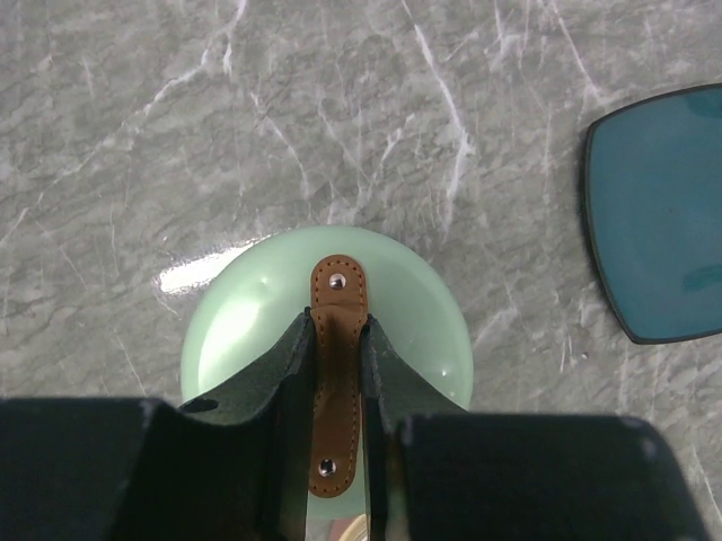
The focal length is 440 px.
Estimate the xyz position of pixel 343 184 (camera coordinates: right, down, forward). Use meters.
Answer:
(-0.012, -0.065, 0.323)

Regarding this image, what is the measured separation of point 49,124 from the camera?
0.987 feet

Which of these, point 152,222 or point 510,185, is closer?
point 152,222

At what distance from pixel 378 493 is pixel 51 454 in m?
0.04

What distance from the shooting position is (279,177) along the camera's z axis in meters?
0.32

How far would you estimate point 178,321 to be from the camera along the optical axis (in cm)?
31.5

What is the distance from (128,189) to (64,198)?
4.3 centimetres

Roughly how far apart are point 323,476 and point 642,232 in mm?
311

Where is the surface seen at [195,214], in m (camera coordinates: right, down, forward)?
(-0.116, -0.042, 0.313)

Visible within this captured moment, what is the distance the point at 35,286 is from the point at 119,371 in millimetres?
82

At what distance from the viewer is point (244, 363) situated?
6.29 inches

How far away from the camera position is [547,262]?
0.34 metres

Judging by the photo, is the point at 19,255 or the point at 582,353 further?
the point at 582,353

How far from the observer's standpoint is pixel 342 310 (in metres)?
0.14

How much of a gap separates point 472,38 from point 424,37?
3.6 centimetres

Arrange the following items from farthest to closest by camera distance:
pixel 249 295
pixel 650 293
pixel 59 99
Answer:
pixel 650 293 > pixel 59 99 > pixel 249 295

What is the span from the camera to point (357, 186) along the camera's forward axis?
324 mm

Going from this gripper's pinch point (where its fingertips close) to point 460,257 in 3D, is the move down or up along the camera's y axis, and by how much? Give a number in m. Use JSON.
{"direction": "up", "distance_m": 0.030}

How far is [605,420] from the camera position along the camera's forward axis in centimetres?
3.4

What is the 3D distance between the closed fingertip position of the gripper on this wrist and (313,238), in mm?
39

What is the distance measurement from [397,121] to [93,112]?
0.21 m

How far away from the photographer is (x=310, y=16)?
317 mm

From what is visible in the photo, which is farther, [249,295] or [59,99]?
[59,99]

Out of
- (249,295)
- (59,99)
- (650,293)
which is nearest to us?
(249,295)

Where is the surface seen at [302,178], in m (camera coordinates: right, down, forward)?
(-0.041, -0.069, 0.320)

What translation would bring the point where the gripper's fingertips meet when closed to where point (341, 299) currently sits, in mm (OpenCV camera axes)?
(0, -9, -3)

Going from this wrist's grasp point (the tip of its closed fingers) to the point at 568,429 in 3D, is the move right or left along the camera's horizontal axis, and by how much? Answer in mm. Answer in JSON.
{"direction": "right", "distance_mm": 22}
